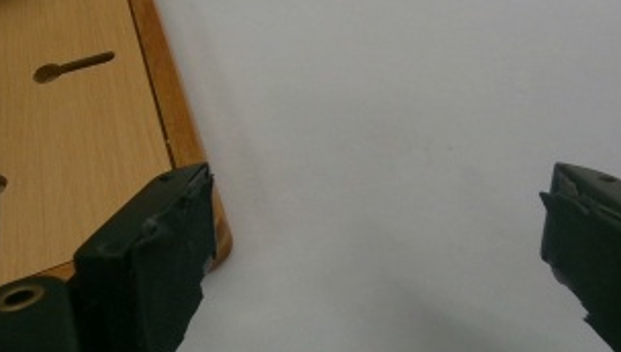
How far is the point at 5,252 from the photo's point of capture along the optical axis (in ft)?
0.417

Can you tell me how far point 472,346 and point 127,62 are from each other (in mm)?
152

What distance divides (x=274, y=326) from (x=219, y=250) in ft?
0.091

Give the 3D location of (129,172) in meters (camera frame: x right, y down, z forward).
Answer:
(-0.055, -0.001, 0.139)

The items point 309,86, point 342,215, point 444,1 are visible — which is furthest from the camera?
point 444,1

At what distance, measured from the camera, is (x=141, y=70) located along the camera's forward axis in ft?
0.539

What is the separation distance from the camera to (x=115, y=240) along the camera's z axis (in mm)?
68

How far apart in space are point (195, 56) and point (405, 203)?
0.378 feet

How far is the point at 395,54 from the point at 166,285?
0.154 meters

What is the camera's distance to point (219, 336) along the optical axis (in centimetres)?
13.1

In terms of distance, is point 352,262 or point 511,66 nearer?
point 352,262

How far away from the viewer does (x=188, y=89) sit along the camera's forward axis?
18.9 centimetres

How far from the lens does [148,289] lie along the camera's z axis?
68 millimetres

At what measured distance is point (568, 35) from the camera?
0.200 meters

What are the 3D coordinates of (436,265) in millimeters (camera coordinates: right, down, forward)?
(40, 28, 140)

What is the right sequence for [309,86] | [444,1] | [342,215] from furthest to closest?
[444,1]
[309,86]
[342,215]

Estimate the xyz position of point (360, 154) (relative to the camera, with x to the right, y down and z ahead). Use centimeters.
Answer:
(1.9, -0.8, 16.5)

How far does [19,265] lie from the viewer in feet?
0.409

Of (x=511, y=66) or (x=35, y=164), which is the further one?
(x=511, y=66)

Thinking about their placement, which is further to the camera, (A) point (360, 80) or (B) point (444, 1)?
(B) point (444, 1)

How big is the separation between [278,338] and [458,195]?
3.02 inches

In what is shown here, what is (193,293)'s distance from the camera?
3.28 inches

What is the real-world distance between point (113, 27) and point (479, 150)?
151 millimetres
